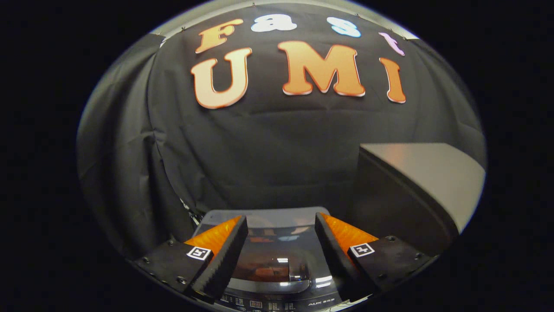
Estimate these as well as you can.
**Question:** What's the z-distance of the spot at pixel column 236, row 157 from the camera?
**Answer:** 65.6 cm.

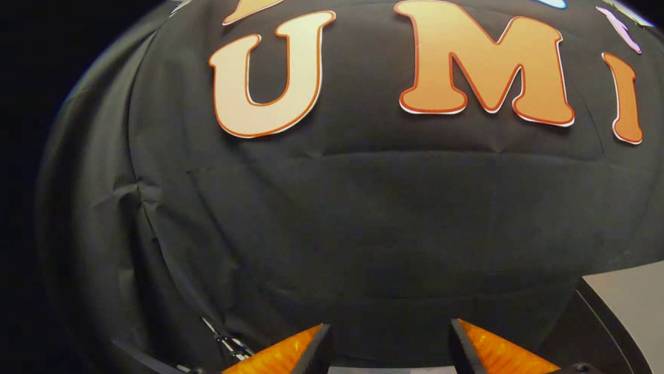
**Question:** What's the z-distance of the spot at pixel column 268, row 287 from the camera?
**Answer:** 65.9 cm.

